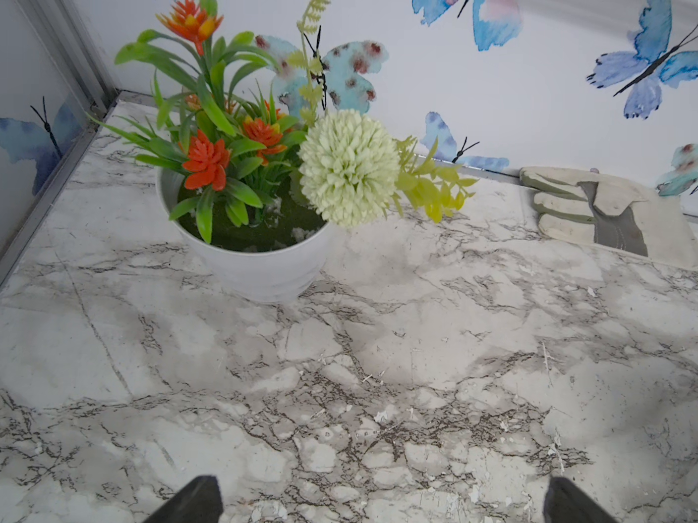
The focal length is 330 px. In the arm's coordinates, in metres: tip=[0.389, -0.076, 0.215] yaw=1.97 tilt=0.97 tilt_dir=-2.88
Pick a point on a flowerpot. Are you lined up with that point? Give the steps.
Flowerpot: at (257, 270)
Spot straight below the gripper: (328, 491)
Offset right in the picture ≈ -0.064 m
Offset up in the picture ≈ 0.128 m
Picture right, in the arm's axes = (cos(yaw), sin(yaw)) = (cos(1.97), sin(1.97)) = (-0.389, 0.921)
Picture up, in the arm's axes = (-sin(yaw), cos(yaw)) = (-0.921, -0.389)
Move = offset right · picture right + offset up · picture up = -0.064 · (-0.389, 0.921) + 0.128 · (-0.921, -0.389) = (-0.093, -0.109) m
Goal = tip + move = (0.389, -0.076) + (-0.093, -0.109) = (0.296, -0.185) m
Distance to move = √((-0.093)² + (-0.109)²) = 0.143 m
Lined up (within 0.02 m)? 0.143 ≥ 0.02, so no
